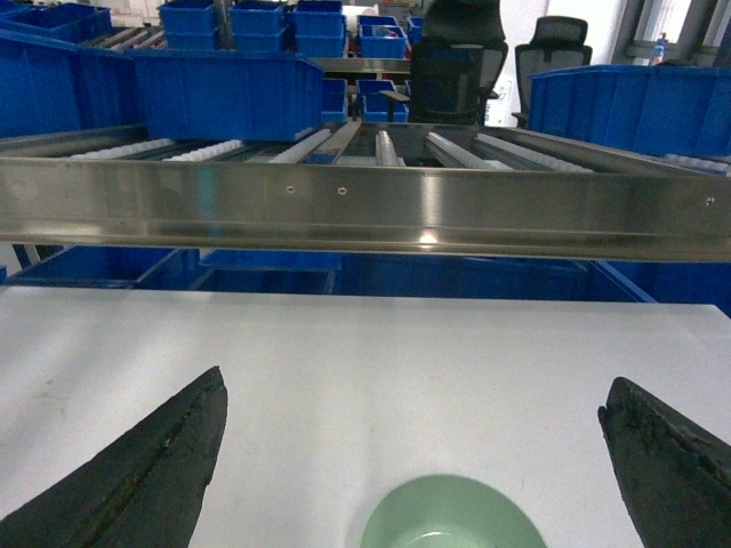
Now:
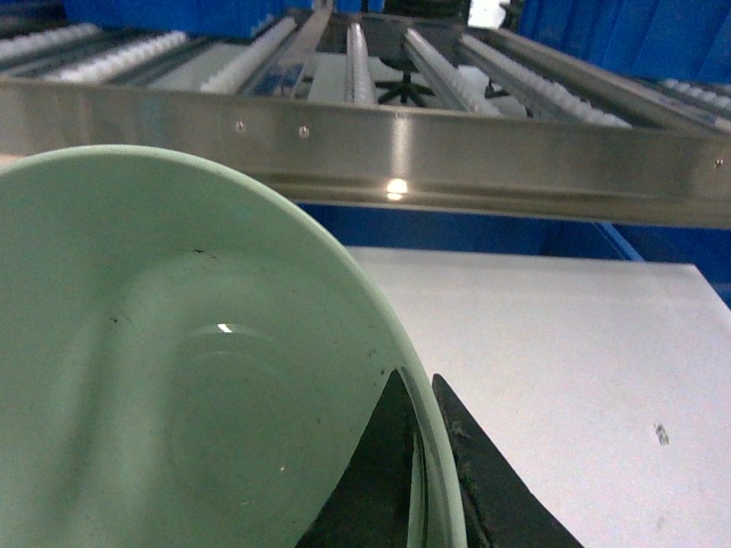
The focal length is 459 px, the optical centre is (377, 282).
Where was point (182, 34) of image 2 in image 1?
[238, 141]
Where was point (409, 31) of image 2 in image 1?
[430, 133]
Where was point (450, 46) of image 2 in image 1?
[467, 142]
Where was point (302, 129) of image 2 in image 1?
[340, 189]
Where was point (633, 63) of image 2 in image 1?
[633, 142]
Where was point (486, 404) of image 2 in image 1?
[516, 421]
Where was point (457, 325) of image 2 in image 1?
[485, 357]
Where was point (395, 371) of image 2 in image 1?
on the gripper
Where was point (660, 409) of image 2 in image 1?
hidden
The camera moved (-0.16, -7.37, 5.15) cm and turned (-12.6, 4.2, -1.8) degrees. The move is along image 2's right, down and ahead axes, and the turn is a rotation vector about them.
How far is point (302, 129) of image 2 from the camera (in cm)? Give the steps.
Match in image 1: (340, 189)
Lens distortion: small
With the camera's turn undone = (340, 189) rotated by (12.6, -4.2, 1.8) degrees = (307, 74)
Parallax in y = 74 - 129 = -55 px
Pixels from centre = 74 - 282 = -208 px
Depth = (focal length * move down - pixels from centre * move ahead) / parallax = (459 * (-7.37) - (-208) * 5.15) / (-55) = (-3382.83 - (-1071.2)) / (-55) = -2311.63 / (-55) = 42.0 cm
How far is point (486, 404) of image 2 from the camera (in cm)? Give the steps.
Match in image 1: (516, 421)
Lens distortion: small
With the camera's turn undone = (516, 421) rotated by (12.6, -4.2, 1.8) degrees = (472, 318)
Parallax in y = 318 - 404 = -86 px
Pixels from centre = 318 - 282 = 36 px
Depth = (focal length * move down - pixels from centre * move ahead) / parallax = (459 * (-7.37) - 36 * 5.15) / (-86) = (-3382.83 - 185.4) / (-86) = -3568.23 / (-86) = 41.5 cm
